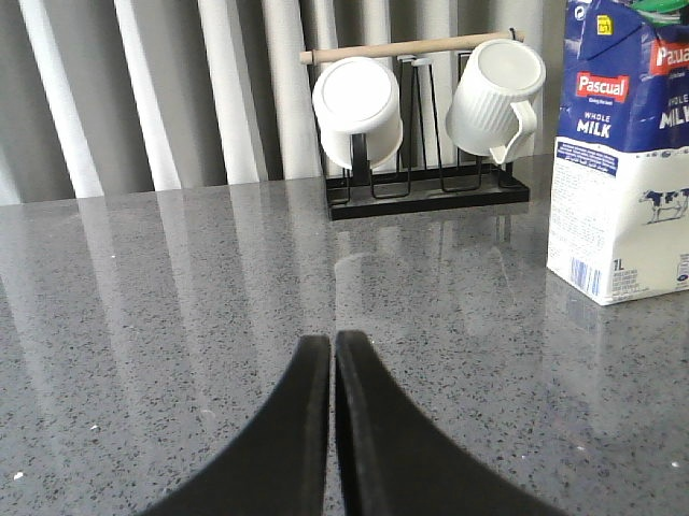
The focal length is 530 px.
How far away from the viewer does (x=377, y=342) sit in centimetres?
35.1

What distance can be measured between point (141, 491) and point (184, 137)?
1.902ft

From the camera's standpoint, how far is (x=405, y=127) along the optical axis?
71.5 cm

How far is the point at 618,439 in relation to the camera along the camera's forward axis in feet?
0.838

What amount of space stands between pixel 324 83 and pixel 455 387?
339 mm

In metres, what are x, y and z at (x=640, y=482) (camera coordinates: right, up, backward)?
(0.129, -0.108, -0.232)

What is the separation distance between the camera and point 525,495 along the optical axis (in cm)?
6.2

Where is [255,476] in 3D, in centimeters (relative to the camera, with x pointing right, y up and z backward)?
(-1.1, -3.0, -6.6)

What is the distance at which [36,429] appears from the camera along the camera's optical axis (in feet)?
0.991

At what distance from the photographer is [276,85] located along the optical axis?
0.732 metres

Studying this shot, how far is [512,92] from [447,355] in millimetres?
288

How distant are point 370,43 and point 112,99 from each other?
14.44 inches

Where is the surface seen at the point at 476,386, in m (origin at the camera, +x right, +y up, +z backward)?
(0.074, -0.086, -0.300)

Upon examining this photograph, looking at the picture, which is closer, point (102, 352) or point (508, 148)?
point (102, 352)

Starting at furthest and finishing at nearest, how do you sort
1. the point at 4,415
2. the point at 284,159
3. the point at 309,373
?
the point at 284,159 > the point at 4,415 > the point at 309,373

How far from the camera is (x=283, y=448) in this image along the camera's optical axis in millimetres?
72

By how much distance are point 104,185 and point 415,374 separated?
0.618 meters

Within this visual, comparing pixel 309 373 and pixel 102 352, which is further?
pixel 102 352

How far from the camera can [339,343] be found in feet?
0.348

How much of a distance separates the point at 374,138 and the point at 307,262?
5.80 inches

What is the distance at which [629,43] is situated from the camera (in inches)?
12.38

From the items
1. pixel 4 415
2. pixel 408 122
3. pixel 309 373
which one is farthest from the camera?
pixel 408 122

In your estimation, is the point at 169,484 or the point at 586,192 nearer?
the point at 169,484
